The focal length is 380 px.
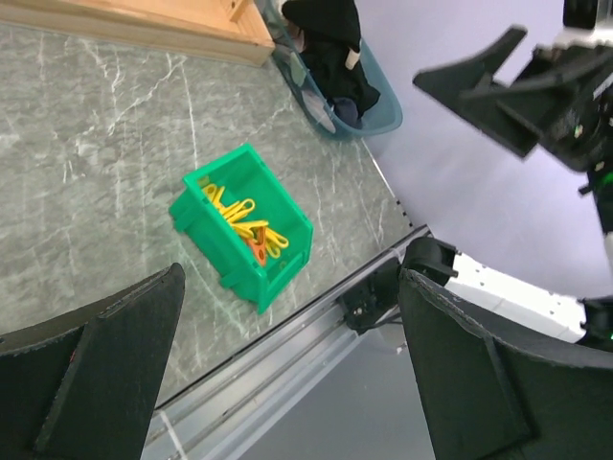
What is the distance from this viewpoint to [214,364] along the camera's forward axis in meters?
0.426

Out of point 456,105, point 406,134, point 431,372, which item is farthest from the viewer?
point 406,134

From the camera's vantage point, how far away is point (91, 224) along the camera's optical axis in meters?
0.399

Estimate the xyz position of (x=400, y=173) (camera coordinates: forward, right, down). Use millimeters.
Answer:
(886, 226, -138)

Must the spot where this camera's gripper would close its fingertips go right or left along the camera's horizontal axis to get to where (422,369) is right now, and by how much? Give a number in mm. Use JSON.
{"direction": "right", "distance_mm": 43}

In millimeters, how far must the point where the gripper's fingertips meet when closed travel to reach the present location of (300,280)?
416

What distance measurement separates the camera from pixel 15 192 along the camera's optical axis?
36.5 centimetres

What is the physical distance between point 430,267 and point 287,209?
22.1 centimetres

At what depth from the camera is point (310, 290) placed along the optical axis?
56.8 cm

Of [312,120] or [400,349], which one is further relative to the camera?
[312,120]

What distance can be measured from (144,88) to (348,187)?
1.301 ft

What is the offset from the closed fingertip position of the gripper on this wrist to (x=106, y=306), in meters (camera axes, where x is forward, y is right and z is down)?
(-0.047, -0.049, 0.003)

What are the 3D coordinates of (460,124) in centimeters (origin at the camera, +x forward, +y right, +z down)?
(77.4, 32.2, -22.5)

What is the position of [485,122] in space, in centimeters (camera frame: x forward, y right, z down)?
(31.1, 15.0, -9.2)

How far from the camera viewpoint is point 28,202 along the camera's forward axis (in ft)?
1.208

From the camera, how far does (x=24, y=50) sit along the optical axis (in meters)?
0.426

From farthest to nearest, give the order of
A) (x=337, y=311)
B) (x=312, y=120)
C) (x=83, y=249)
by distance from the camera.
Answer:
(x=312, y=120) > (x=337, y=311) > (x=83, y=249)

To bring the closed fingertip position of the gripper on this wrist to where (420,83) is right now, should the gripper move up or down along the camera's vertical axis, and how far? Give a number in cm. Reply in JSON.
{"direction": "up", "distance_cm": 16.9}

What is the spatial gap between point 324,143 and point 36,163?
492 millimetres

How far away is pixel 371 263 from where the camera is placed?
692mm

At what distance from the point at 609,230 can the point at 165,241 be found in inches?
19.53

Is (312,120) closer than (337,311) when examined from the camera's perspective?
No

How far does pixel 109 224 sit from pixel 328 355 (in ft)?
1.098

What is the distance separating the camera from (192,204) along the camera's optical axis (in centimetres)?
42.1

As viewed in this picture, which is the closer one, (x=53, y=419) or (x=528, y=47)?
(x=53, y=419)

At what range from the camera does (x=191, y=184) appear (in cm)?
40.5
